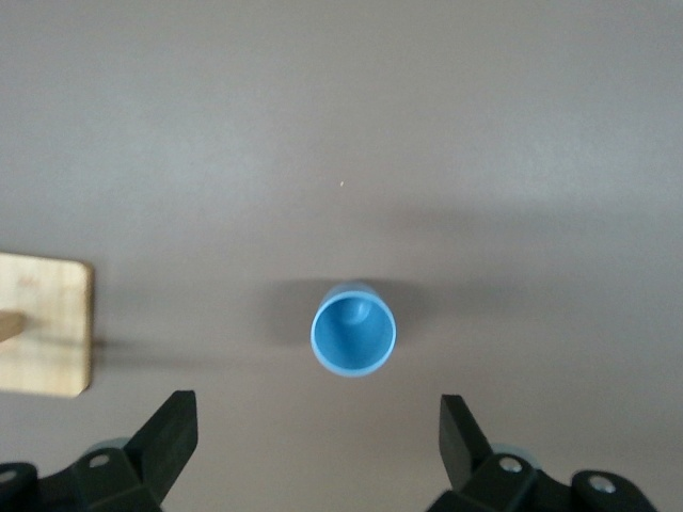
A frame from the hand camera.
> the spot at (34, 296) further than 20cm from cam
yes
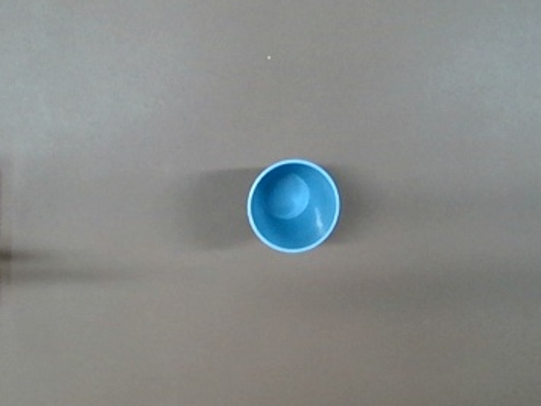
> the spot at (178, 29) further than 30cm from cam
yes
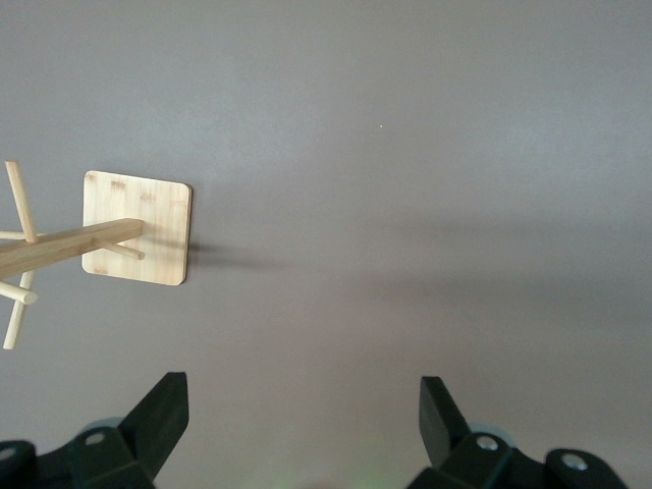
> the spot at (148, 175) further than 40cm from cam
yes
